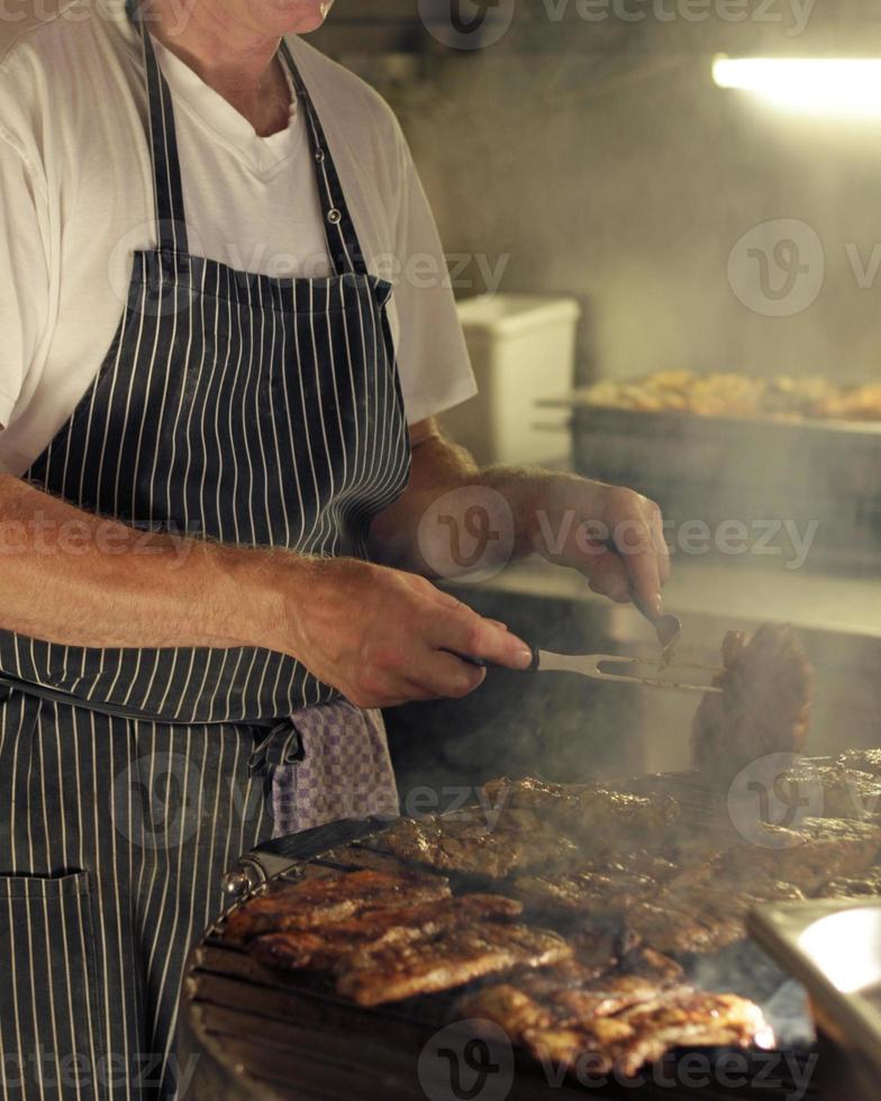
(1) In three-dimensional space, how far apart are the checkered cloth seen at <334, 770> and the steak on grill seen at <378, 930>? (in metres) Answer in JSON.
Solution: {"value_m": 0.37}
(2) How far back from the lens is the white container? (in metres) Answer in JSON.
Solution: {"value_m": 2.61}
